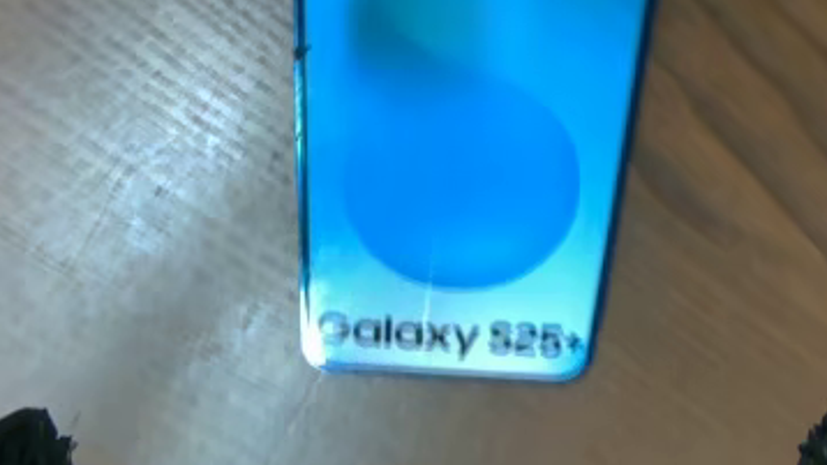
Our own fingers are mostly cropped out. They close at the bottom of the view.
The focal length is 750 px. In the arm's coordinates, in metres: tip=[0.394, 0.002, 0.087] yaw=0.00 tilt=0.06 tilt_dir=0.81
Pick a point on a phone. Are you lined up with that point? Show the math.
Phone: pixel (470, 98)
Going straight down, the gripper lands at: (418, 186)
Error right in the picture ≈ 0.011 m
Error up in the picture ≈ 0.021 m
Picture right, in the arm's axes = (cos(yaw), sin(yaw)) = (cos(0.00), sin(0.00)) = (1.000, 0.000)
Picture up, in the arm's axes = (-sin(yaw), cos(yaw)) = (0.000, 1.000)
Move = error right · picture right + error up · picture up = 0.011 · (1.000, 0.000) + 0.021 · (0.000, 1.000) = (0.011, 0.021) m
Goal = tip + move = (0.394, 0.002) + (0.011, 0.021) = (0.405, 0.023) m
Distance to move = √(0.011² + 0.021²) = 0.024 m
Lined up (within 0.02 m)? 0.024 ≥ 0.02, so no
